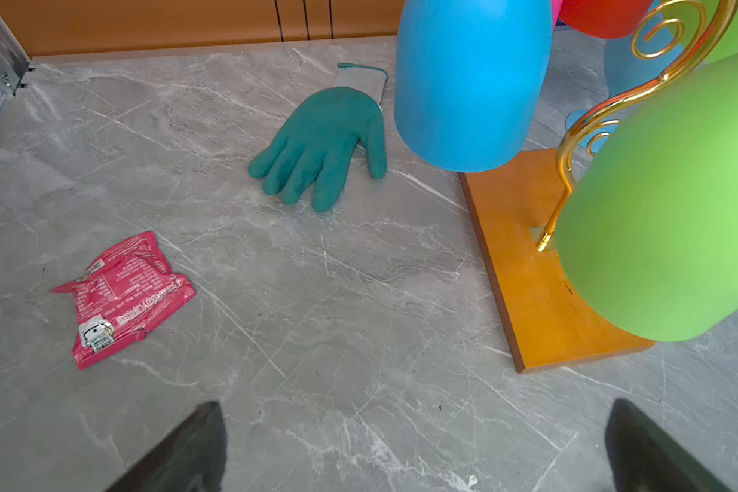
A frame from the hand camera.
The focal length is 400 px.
Determine if the pink packet at pixel (131,292) is positioned left of the end effector. Return a boolean.
true

How far ahead of the fingertips is the pink packet at pixel (131,292), measured along the gripper's pointing direction?
202 millimeters

How far forward along the gripper's axis does the teal glove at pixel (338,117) sit relative to the gripper's fingertips?
384 millimeters

Lateral offset direction of the teal glove relative to the TCP: left or right?
left

